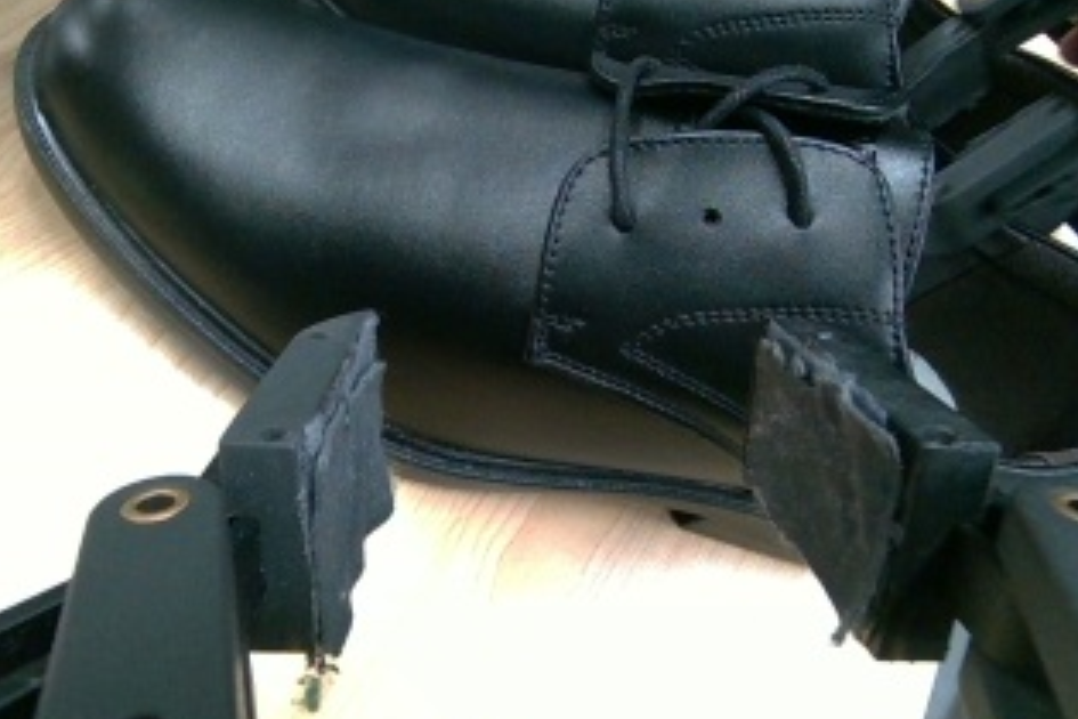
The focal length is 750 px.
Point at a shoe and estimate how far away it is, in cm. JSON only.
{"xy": [313, 166], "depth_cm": 16.1}
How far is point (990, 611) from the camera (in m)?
0.069
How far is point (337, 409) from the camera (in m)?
0.084
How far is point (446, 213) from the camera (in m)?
0.158
